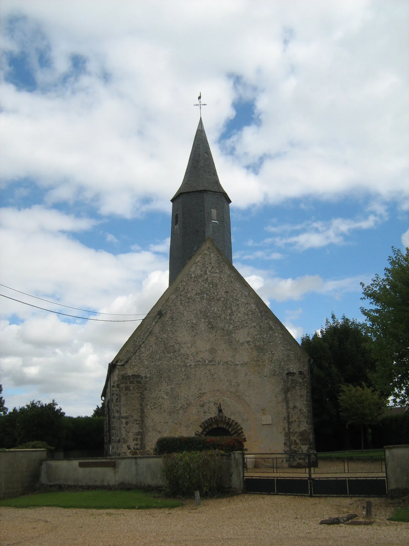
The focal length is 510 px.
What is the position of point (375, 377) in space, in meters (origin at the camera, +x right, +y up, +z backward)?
(7.64, -4.66, -22.83)

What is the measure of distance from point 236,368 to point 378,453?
5558 mm

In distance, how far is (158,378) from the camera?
18578 mm

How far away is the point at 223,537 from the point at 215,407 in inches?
408

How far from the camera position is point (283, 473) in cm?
1352

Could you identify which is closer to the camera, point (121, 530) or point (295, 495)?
point (121, 530)

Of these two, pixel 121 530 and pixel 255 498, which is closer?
pixel 121 530

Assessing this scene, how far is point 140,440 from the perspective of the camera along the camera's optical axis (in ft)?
58.1

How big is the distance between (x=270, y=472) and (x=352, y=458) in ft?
7.71

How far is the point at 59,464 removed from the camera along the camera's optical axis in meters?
14.9

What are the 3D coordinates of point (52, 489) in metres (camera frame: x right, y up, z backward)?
(-4.35, -6.21, -14.70)

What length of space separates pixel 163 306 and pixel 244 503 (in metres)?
9.52

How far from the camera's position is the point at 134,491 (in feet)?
43.4

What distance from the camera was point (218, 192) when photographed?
24.9 meters

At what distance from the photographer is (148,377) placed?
60.8 ft

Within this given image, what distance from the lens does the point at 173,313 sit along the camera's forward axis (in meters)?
19.5

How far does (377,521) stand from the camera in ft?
29.7

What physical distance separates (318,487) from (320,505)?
0.82 metres

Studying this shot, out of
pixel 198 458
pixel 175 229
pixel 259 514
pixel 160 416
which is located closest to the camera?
pixel 259 514

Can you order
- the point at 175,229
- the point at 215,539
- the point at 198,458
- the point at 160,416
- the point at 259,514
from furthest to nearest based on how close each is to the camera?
the point at 175,229 → the point at 160,416 → the point at 198,458 → the point at 259,514 → the point at 215,539

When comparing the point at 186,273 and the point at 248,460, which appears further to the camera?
the point at 186,273

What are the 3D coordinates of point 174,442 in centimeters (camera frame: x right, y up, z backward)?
(-87, -492, -1488)

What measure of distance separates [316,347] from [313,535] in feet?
89.2
